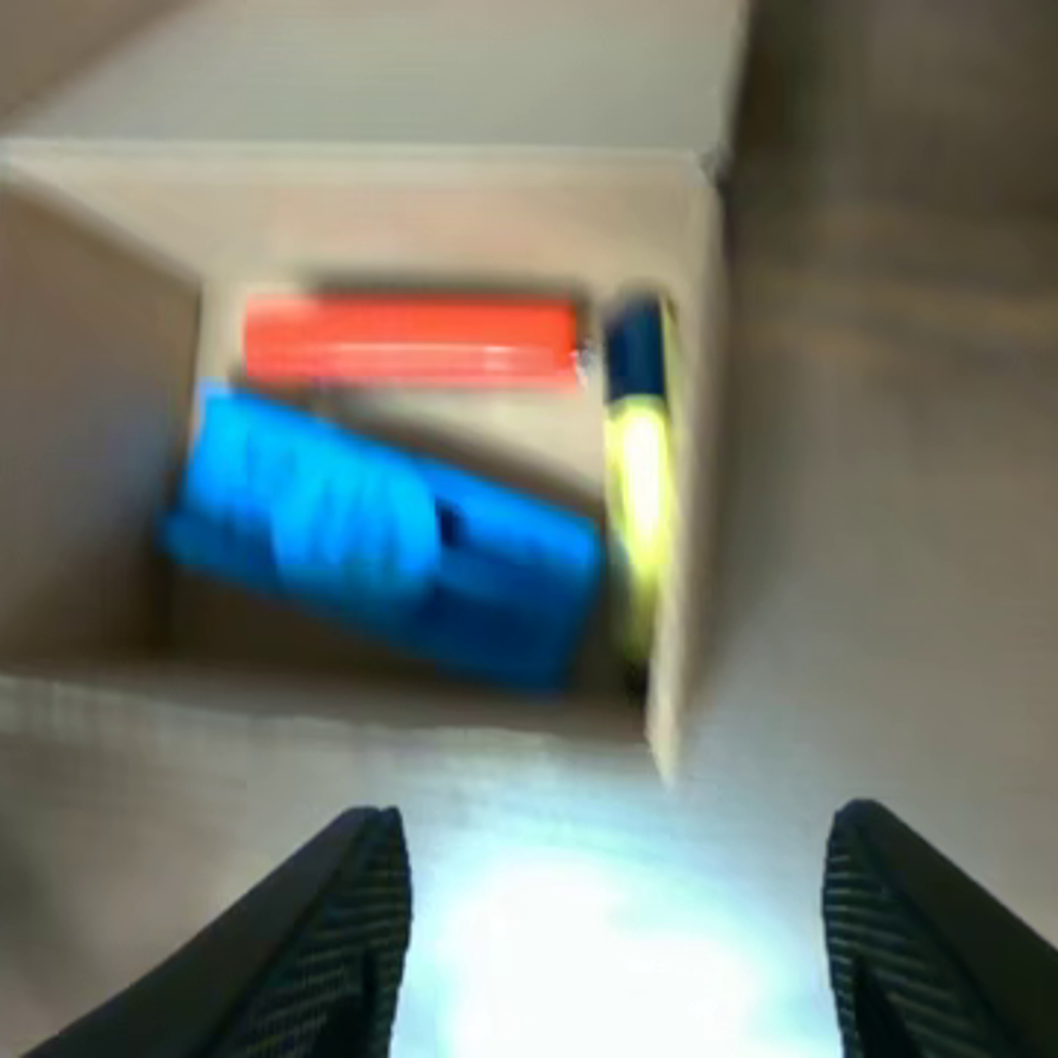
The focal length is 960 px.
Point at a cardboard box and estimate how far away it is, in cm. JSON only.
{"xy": [242, 145], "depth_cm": 23.1}
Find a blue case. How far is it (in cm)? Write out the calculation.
Location: (360, 530)
Edges: (352, 625), (415, 457)
Size in pixels = sqrt((415 - 352)**2 + (625 - 457)**2) = 179 px
Real size ~ 5.5 cm
Distance = focal length * real size / size in pixels = 960 * 5.5 / 179 = 29.5 cm
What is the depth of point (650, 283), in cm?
29.0
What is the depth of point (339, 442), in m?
0.301
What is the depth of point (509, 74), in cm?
25.0
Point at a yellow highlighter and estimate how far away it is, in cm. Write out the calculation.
Location: (639, 327)
Edges: (640, 295), (640, 689)
Size in pixels = 689 - 295 = 394 px
Real size ~ 12.1 cm
Distance = focal length * real size / size in pixels = 960 * 12.1 / 394 = 29.5 cm
